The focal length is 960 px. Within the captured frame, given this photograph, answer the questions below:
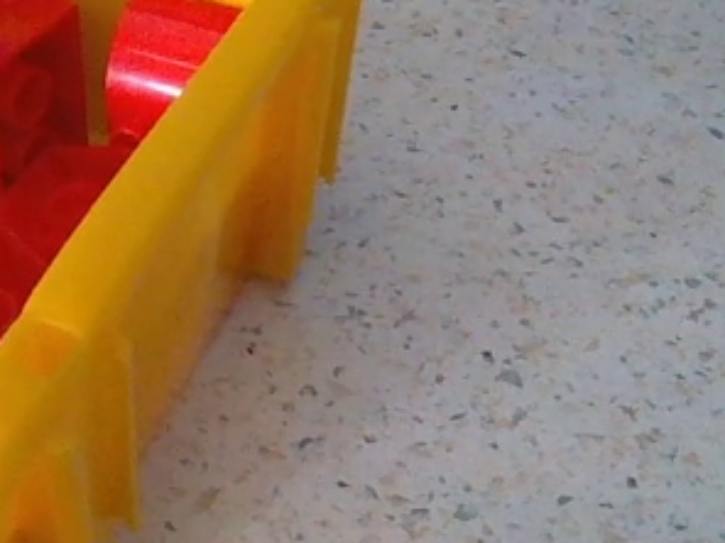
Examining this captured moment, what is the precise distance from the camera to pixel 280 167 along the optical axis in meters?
0.186

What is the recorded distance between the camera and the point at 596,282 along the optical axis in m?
0.232

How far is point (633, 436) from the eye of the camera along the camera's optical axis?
0.203 meters

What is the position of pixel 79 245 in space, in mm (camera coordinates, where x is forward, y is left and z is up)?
(117, 35, 3)

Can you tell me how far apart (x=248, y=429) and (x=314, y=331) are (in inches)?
1.18

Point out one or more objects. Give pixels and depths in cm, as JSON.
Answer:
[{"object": "yellow bin", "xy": [160, 243], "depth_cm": 12.3}]

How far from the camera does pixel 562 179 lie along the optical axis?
255 millimetres

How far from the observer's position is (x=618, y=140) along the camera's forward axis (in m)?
0.268

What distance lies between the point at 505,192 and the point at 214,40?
90 mm

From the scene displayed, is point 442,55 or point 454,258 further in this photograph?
point 442,55

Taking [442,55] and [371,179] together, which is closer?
[371,179]

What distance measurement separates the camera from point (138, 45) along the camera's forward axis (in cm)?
19.4

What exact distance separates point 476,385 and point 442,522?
0.114ft

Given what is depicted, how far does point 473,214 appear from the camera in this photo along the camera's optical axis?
0.243 meters

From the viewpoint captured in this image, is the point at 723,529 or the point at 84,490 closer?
the point at 84,490

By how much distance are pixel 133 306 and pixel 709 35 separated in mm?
238

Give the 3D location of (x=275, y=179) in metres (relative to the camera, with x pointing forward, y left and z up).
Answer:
(0.189, 0.017, 0.018)

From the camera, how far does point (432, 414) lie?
0.200 meters
